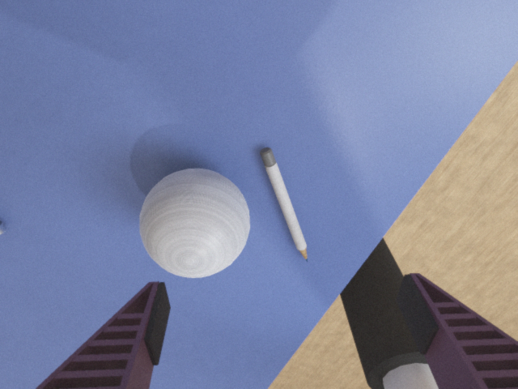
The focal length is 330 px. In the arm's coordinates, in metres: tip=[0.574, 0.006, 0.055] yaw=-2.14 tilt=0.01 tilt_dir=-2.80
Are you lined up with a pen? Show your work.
Pen: at (283, 199)
Going straight down, the gripper lands at: (263, 139)
Offset right in the picture ≈ 0.014 m
Offset up in the picture ≈ -0.042 m
Picture right, in the arm's axes = (cos(yaw), sin(yaw)) = (cos(-2.14), sin(-2.14)) = (-0.539, -0.842)
Picture up, in the arm's axes = (-sin(yaw), cos(yaw)) = (0.842, -0.539)
Move = offset right · picture right + offset up · picture up = 0.014 · (-0.539, -0.842) + (-0.042) · (0.842, -0.539) = (-0.043, 0.011) m
Goal = tip + move = (0.574, 0.006) + (-0.043, 0.011) = (0.531, 0.017) m
Distance to move = √((-0.043)² + 0.011²) = 0.044 m
Lined up (within 0.02 m)? 0.044 ≥ 0.02, so no
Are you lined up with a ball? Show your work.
Ball: at (194, 223)
Going straight down, the gripper lands at: (263, 139)
Offset right in the picture ≈ -0.039 m
Offset up in the picture ≈ -0.018 m
Picture right, in the arm's axes = (cos(yaw), sin(yaw)) = (cos(-2.14), sin(-2.14)) = (-0.539, -0.842)
Picture up, in the arm's axes = (-sin(yaw), cos(yaw)) = (0.842, -0.539)
Move = offset right · picture right + offset up · picture up = -0.039 · (-0.539, -0.842) + (-0.018) · (0.842, -0.539) = (0.006, 0.043) m
Goal = tip + move = (0.574, 0.006) + (0.006, 0.043) = (0.580, 0.049) m
Distance to move = √(0.006² + 0.043²) = 0.043 m
Lined up (within 0.02 m)? 0.043 ≥ 0.02, so no
